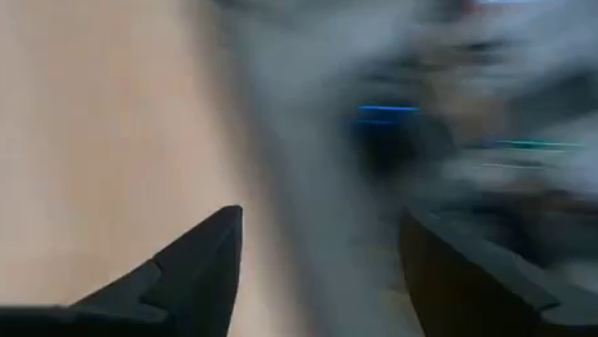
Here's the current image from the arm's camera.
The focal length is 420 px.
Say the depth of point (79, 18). 42 centimetres
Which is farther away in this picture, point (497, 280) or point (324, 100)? point (324, 100)
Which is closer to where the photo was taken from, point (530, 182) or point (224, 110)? point (224, 110)
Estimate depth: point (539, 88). 233 centimetres
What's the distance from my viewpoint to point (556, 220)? 217 centimetres
